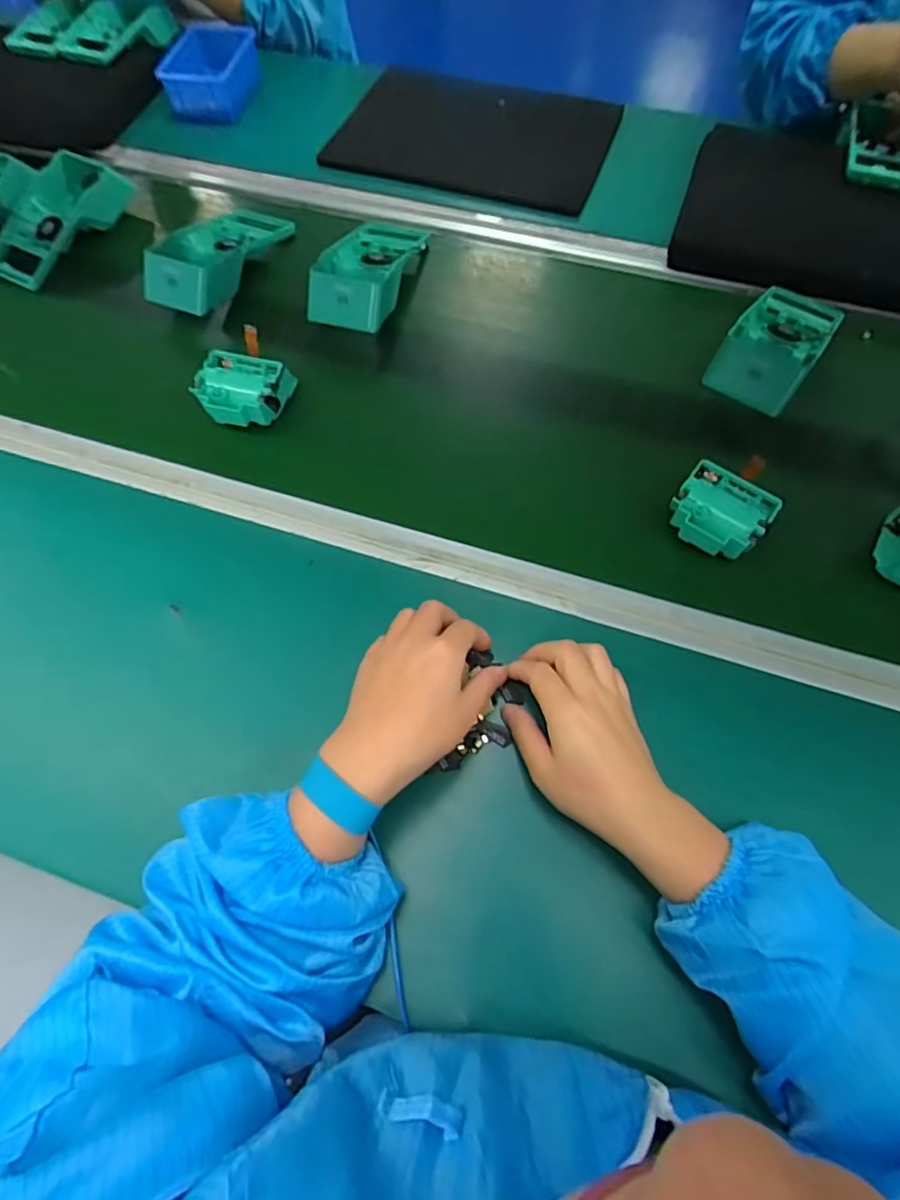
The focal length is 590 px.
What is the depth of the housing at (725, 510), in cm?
48.1
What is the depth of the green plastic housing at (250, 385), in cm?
55.8
